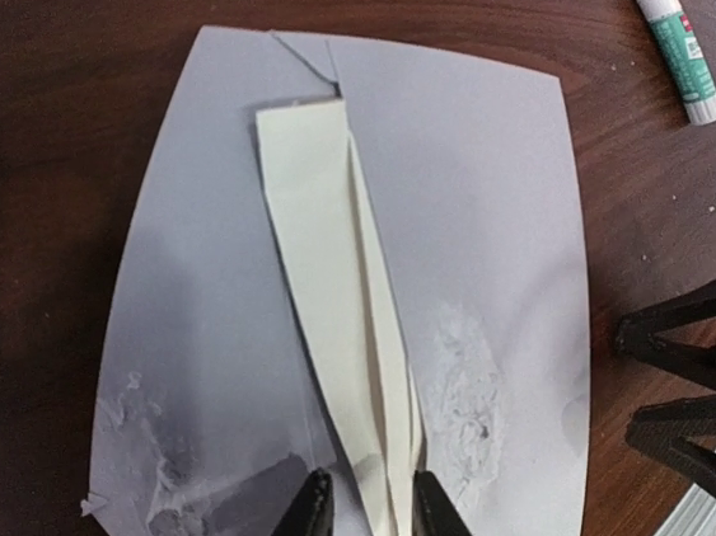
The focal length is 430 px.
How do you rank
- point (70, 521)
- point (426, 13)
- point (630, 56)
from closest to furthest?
1. point (70, 521)
2. point (426, 13)
3. point (630, 56)

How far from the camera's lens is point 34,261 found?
0.08 m

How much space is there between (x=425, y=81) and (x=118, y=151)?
0.286 feet

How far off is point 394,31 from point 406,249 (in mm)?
67

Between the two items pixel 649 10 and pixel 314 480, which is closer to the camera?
pixel 314 480

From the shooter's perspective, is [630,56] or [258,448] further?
[630,56]

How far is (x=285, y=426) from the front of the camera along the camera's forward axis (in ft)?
0.34

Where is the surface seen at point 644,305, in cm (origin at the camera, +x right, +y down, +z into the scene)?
(13.2, 1.7, 16.7)

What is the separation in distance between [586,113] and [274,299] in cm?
14.2

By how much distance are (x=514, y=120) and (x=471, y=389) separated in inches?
3.51

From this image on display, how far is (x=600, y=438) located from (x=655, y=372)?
0.166 ft

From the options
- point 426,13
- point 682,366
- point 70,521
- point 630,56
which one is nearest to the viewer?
point 70,521

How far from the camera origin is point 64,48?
0.08 m

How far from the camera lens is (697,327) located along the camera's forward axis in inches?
7.64

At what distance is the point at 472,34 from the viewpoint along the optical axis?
12.7cm

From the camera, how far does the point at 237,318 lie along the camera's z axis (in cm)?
9.8

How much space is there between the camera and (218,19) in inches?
3.78

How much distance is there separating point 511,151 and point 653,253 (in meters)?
0.10

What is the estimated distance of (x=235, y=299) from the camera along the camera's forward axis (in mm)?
98

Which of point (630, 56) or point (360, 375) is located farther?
point (630, 56)

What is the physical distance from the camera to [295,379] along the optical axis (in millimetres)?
103

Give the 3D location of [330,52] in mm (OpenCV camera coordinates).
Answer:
(-8, -59, 108)

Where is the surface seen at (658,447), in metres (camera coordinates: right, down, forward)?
(0.098, 0.059, 0.108)
